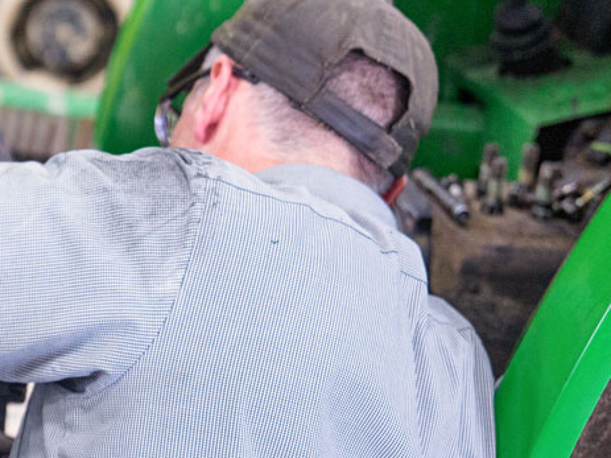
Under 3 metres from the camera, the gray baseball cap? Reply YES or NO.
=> YES
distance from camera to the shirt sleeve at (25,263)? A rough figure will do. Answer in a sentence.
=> The depth is 1.9 metres.
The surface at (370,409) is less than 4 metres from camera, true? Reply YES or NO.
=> YES
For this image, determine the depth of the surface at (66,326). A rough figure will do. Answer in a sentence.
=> That's 1.9 metres.
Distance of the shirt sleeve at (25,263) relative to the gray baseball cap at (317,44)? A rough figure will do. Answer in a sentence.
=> I'd say 0.4 metres.
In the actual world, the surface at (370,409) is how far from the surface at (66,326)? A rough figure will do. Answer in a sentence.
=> They're about 0.3 metres apart.
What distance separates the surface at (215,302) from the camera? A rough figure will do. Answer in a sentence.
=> It's about 1.8 metres away.
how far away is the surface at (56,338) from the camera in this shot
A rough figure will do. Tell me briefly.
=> Around 1.9 metres.
